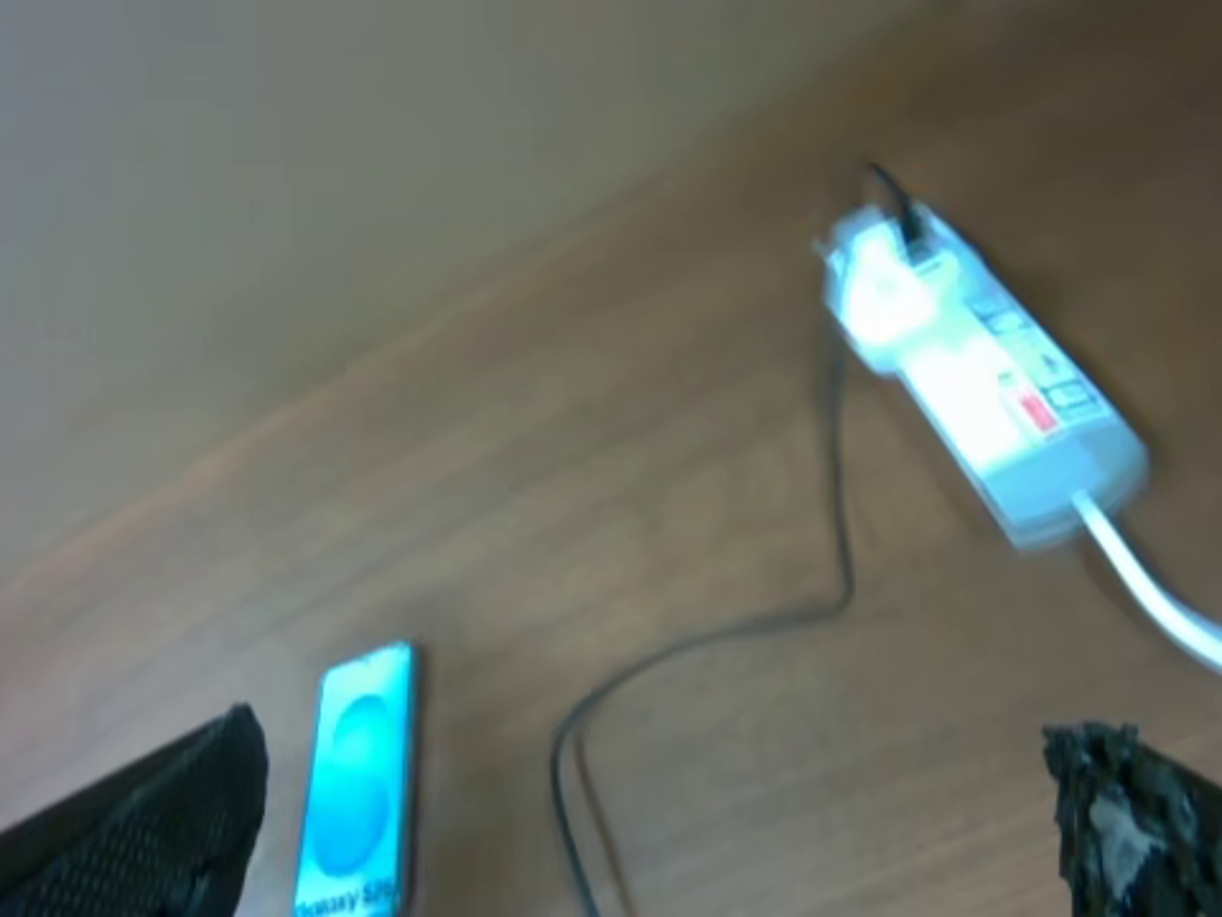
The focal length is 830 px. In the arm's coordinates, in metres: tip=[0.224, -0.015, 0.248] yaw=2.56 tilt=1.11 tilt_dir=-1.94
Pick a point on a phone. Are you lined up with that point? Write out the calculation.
Phone: at (362, 752)
Spot straight below the gripper: below the picture
Gap right in the picture ≈ -0.288 m
Gap up in the picture ≈ 0.106 m
Picture right, in the arm's axes = (cos(yaw), sin(yaw)) = (cos(2.56), sin(2.56)) = (-0.836, 0.549)
Picture up, in the arm's axes = (-sin(yaw), cos(yaw)) = (-0.549, -0.836)
Move = gap right · picture right + gap up · picture up = -0.288 · (-0.836, 0.549) + 0.106 · (-0.549, -0.836) = (0.183, -0.247) m
Goal = tip + move = (0.224, -0.015) + (0.183, -0.247) = (0.407, -0.262) m
Distance to move = √(0.183² + (-0.247)²) = 0.307 m
Lined up (within 0.02 m)? 0.307 ≥ 0.02, so no
